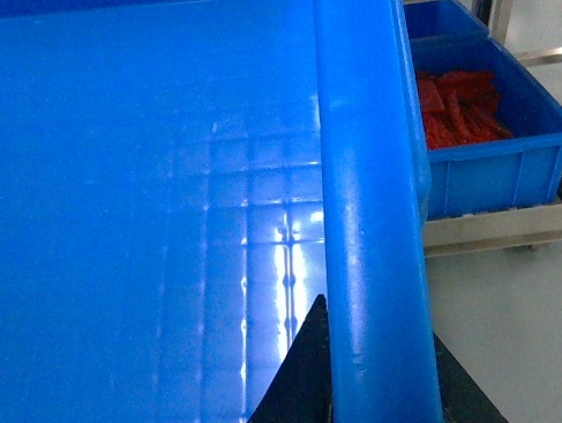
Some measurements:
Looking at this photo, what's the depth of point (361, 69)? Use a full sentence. Point (361, 69) is at a depth of 85 millimetres.
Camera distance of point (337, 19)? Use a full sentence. The estimated depth of point (337, 19) from the camera is 90 millimetres.
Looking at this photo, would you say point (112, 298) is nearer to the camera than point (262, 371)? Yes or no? no
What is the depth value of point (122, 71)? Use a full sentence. Point (122, 71) sits 286 millimetres from the camera.
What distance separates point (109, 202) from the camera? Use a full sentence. The depth of point (109, 202) is 265 millimetres.
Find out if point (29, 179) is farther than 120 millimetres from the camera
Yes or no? yes
